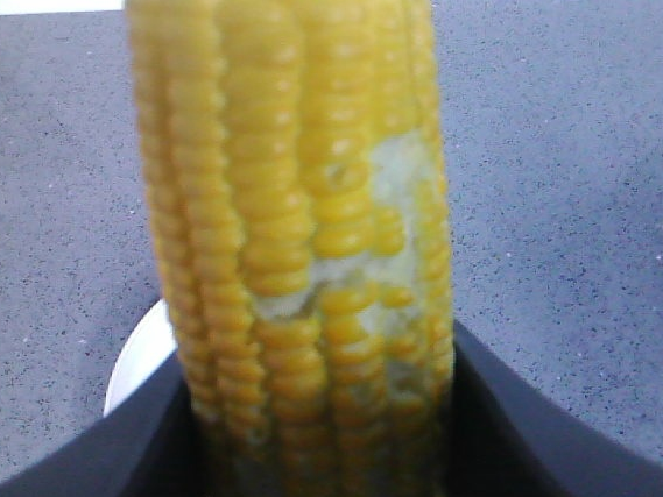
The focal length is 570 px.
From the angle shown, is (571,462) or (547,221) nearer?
(571,462)

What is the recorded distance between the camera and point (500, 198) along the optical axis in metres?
0.455

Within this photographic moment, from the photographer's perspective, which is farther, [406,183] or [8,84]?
[8,84]

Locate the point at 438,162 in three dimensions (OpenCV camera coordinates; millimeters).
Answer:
(17, -13, 90)

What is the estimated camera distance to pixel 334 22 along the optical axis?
70 mm

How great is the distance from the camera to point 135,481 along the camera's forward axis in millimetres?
70

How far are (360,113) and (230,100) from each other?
17 millimetres

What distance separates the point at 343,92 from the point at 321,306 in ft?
0.101

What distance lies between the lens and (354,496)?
0.094m

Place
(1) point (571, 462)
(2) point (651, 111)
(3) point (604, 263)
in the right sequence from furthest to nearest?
(2) point (651, 111) > (3) point (604, 263) > (1) point (571, 462)

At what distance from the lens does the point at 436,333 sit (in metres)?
0.093

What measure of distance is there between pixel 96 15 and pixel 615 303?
50.4cm

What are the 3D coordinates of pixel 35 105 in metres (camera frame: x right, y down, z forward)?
(-0.253, -0.123, 0.486)

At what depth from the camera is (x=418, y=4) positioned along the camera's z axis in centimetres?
8.0

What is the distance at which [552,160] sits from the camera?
469 mm

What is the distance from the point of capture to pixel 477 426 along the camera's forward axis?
0.092m

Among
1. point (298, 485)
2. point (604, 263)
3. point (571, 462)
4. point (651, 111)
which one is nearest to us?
point (571, 462)

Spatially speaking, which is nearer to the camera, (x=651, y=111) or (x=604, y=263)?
(x=604, y=263)

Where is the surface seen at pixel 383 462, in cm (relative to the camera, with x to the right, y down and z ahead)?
(0.8, 3.4, 9.4)

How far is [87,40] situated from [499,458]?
54.1cm

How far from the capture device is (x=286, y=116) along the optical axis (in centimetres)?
7.4

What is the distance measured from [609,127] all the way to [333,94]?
0.475 m

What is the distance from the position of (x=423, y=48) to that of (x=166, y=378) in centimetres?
6.8
